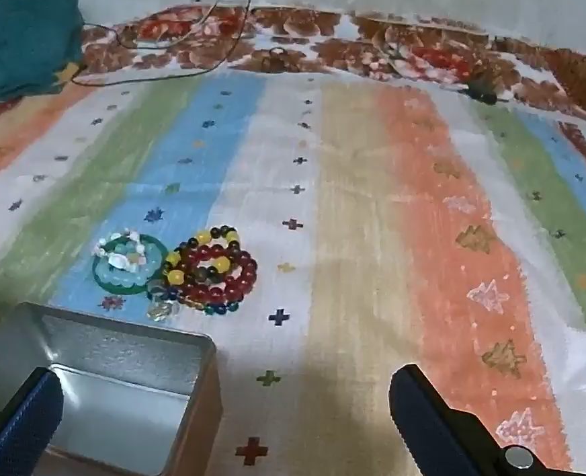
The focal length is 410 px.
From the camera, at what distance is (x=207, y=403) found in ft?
0.679

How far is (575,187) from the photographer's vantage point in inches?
20.64

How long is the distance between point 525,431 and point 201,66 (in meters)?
0.829

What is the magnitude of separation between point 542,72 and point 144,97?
0.890 meters

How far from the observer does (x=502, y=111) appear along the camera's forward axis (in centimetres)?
70.6

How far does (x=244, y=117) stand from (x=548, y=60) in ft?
2.699

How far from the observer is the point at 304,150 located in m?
0.521

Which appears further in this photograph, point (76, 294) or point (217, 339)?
point (76, 294)

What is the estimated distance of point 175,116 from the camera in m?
0.604

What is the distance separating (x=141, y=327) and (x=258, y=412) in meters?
0.093

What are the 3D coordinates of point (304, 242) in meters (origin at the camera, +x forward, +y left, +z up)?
(0.383, -0.010, -0.004)

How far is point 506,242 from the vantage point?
40.3 cm

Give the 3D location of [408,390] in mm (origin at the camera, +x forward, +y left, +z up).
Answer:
(101, -32, -39)

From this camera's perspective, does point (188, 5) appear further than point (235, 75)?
Yes

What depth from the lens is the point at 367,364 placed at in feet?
0.931

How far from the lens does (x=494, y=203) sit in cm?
45.9

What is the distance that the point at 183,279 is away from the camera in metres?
0.322

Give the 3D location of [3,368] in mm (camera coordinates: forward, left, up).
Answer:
(207, 183, -82)

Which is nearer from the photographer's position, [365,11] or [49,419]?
[49,419]

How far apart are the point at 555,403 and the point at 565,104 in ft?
2.575

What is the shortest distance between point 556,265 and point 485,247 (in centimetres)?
9.2

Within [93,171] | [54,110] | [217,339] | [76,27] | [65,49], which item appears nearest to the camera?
[217,339]

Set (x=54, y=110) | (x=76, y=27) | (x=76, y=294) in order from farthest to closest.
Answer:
1. (x=76, y=27)
2. (x=54, y=110)
3. (x=76, y=294)
